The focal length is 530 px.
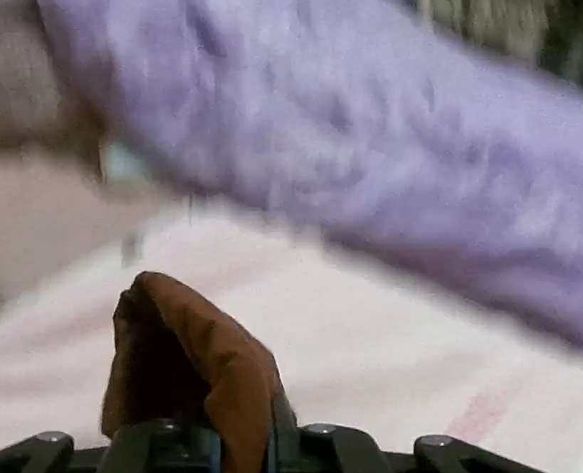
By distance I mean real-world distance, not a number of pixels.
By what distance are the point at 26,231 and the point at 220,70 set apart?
26.1 cm

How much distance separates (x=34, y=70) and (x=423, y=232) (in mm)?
407

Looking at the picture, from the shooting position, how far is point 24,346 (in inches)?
11.42

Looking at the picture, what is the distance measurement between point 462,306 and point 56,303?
30.3 cm

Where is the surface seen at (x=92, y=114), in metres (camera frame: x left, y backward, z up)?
(0.198, -0.499, 0.125)

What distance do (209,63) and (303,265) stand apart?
262 mm

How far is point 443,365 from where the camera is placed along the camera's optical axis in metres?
0.34

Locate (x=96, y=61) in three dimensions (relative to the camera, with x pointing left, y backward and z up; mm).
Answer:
(186, -470, 173)

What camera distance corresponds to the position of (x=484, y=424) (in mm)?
297

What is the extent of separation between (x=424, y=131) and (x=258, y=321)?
0.32 meters

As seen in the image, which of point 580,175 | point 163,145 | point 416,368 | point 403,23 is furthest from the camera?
point 403,23

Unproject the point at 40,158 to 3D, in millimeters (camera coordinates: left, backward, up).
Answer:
(266, -517, 87)

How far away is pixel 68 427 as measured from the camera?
0.804 feet

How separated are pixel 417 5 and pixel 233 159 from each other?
71.71 inches

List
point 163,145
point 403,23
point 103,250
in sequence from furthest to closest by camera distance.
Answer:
point 403,23 → point 163,145 → point 103,250

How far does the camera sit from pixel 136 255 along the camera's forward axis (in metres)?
0.39

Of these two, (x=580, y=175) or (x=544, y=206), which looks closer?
(x=544, y=206)

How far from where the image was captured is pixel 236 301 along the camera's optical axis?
0.36 m

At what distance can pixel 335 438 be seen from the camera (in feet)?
0.31

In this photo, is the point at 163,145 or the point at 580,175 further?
the point at 580,175

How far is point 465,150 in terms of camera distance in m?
0.54

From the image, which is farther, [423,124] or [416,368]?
[423,124]

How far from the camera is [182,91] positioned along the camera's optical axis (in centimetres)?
49.8
